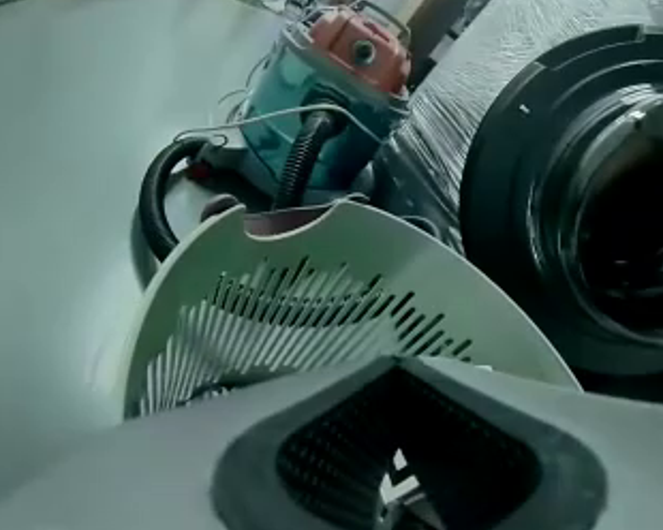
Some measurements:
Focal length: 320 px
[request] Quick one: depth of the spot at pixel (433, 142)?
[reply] 61.4 cm, roughly.
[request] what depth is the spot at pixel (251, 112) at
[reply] It's roughly 58.9 cm from the lens.
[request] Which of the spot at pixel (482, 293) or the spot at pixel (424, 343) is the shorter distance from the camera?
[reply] The spot at pixel (482, 293) is the nearer one.
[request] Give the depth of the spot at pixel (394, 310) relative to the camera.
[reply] About 32.7 cm.
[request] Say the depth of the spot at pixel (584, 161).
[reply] Around 24.5 cm.
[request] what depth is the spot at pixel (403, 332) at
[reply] 33.4 cm from the camera.
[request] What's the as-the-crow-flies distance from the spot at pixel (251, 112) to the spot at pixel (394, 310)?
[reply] Around 48.7 cm.
